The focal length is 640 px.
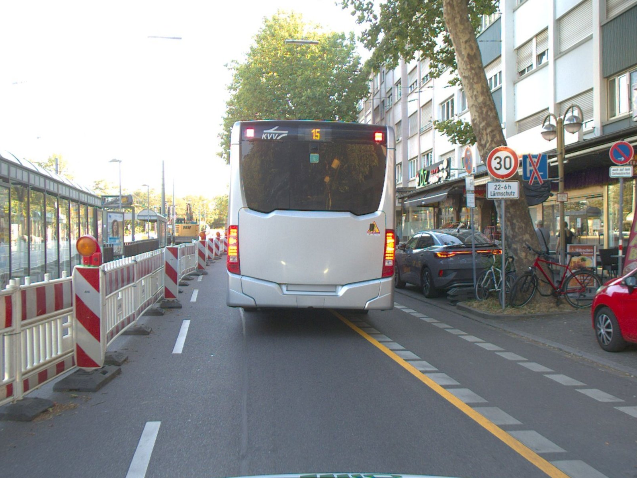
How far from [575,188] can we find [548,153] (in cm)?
353

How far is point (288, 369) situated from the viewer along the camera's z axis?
738 cm

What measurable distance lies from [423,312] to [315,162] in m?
5.03

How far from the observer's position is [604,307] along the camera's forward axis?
29.5 ft

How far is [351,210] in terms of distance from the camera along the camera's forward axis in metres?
9.25

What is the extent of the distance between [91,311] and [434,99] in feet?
109

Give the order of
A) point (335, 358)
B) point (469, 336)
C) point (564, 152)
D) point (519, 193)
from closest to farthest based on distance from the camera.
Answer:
1. point (335, 358)
2. point (469, 336)
3. point (519, 193)
4. point (564, 152)

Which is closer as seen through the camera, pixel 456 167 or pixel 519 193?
pixel 519 193

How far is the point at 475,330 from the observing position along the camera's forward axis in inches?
419

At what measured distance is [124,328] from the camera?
29.2 feet

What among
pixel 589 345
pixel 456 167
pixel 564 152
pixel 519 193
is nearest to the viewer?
pixel 589 345

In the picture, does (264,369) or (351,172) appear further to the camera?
(351,172)

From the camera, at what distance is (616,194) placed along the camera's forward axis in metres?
19.2

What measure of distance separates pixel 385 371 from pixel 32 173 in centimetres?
936

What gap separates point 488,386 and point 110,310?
174 inches

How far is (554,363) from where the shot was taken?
315 inches

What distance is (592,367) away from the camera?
25.3 ft

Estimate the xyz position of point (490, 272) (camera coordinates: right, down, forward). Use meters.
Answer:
(3.59, 0.66, 13.43)

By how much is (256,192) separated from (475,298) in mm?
6789

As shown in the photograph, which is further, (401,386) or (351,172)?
(351,172)

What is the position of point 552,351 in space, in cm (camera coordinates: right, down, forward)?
(319, 146, 879)

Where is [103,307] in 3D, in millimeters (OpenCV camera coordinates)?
(-2198, 668, 6560)

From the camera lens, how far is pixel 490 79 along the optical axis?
1262 cm
